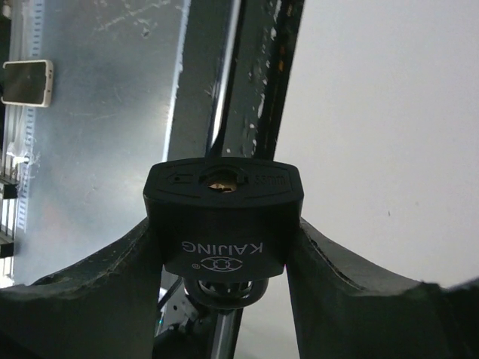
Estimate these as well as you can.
Quick one: tapping the phone to move it nearer the black padlock. right or left side, as seen in the image?
[A] left
[B] right
[A] left
If the photo is cropped starting at the lower edge, would the phone be removed before the black padlock?
[A] yes
[B] no
[B] no
To get rid of the phone with a single half-width crop, which side should I cut away, left or right?
[A] left
[B] right
[A] left
Ranked by vertical place in the image, with rank 1 nearest the top edge, which of the black padlock or the phone has the lower-numbered rank?
[A] the black padlock
[B] the phone
[B] the phone
Suppose one were moved onto the camera's line of sight to the other, both keeping their distances. Which of the phone or the black padlock would be blocked?
[A] the black padlock
[B] the phone
[B] the phone
